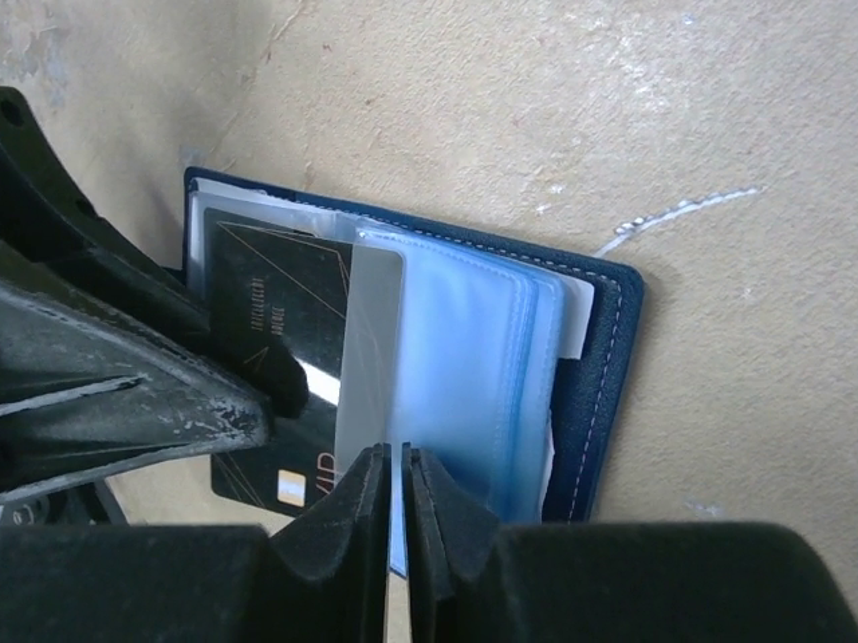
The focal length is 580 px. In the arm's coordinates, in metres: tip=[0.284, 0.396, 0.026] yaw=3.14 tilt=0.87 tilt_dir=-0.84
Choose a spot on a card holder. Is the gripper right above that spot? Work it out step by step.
Card holder: pixel (590, 375)
Going straight down, the gripper lands at: (431, 454)
Gap right in the image ~ 0.045 m
Gap up in the image ~ 0.029 m
Image right, in the arm's axes = (cos(yaw), sin(yaw)) = (cos(3.14), sin(3.14)) = (-1.000, 0.002)
Image up, in the arm's axes = (-sin(yaw), cos(yaw)) = (-0.002, -1.000)
Move = gap right * image right + gap up * image up = 0.045 * (-1.000, 0.002) + 0.029 * (-0.002, -1.000) = (-0.045, -0.029) m
Goal = tip + move = (0.284, 0.396) + (-0.045, -0.029) = (0.239, 0.367) m
Length of the move = sqrt((-0.045)**2 + (-0.029)**2) = 0.054 m
Lined up (within 0.02 m)? 0.054 >= 0.02, so no
